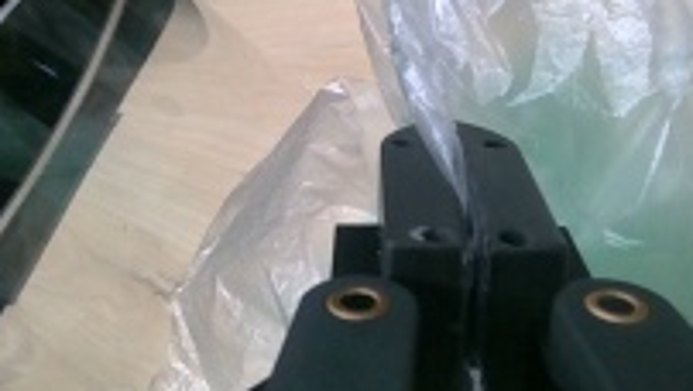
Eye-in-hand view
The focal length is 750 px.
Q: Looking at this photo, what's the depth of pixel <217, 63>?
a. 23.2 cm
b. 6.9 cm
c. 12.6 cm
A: a. 23.2 cm
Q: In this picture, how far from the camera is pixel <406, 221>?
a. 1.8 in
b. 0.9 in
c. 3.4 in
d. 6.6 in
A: c. 3.4 in
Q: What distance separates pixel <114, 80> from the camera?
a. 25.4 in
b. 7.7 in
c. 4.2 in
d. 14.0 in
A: b. 7.7 in
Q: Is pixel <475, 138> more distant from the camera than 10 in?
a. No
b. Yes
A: a. No
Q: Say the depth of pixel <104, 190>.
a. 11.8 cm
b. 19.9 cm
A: b. 19.9 cm
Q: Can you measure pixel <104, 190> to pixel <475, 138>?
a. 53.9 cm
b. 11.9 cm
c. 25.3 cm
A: b. 11.9 cm
